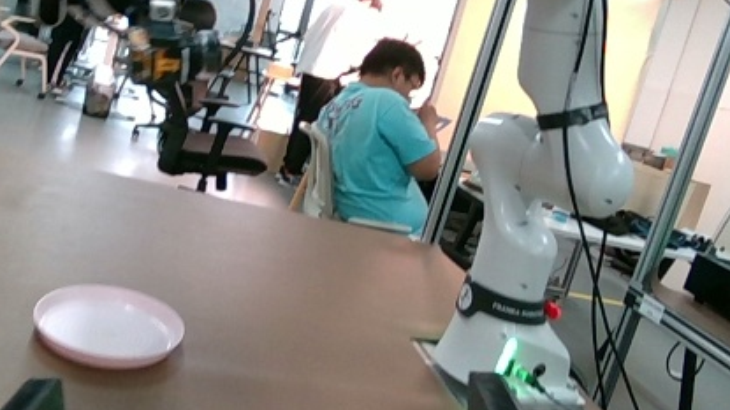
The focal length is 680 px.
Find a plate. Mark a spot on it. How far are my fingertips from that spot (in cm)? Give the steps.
Where the fingertips would meet: pixel (270, 386), depth ≈ 16.4 cm
Plate: pixel (94, 324), depth ≈ 83.6 cm
Ahead = object depth − fingertip depth = 83.6 − 16.4 = 67.2 cm
Right of the fingertips ≈ -26.0 cm
Down from the fingertips ≈ 17.8 cm
Distance = √(ahead² + right² + down²) = √(67.2² + (-26.0)² + 17.8²) = 74.2 cm
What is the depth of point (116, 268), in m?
1.02
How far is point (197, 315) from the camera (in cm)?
95.3
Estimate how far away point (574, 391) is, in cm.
101.8
